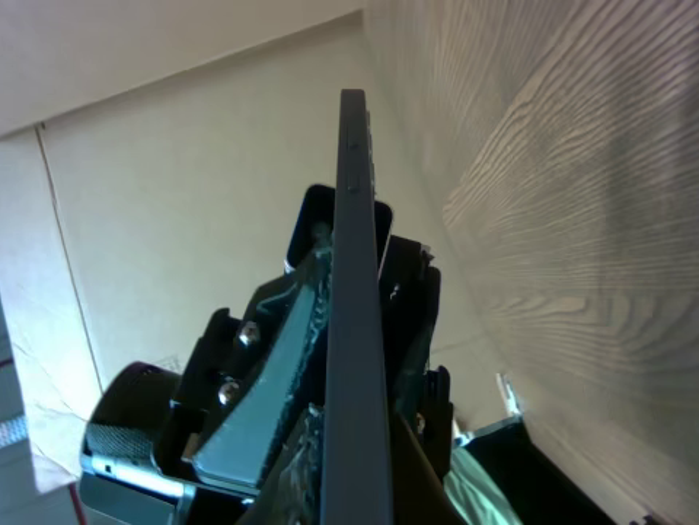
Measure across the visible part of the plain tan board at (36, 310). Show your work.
Real size ≈ 14.1 cm
Edge pixels: (5, 317), (78, 302)
Size in the image = sqrt((78 - 5)^2 + (317 - 302)^2) = 75 px
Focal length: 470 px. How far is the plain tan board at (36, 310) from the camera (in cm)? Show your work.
Depth = focal length * real size / size in the image = 470 * 14.1 / 75 = 88.4 cm
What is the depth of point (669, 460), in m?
0.338
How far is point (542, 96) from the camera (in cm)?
31.8
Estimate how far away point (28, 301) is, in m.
0.864
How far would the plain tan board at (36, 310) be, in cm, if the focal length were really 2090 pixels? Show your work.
Depth = focal length * real size / size in the image = 2090 * 14.1 / 75 = 392.9 cm
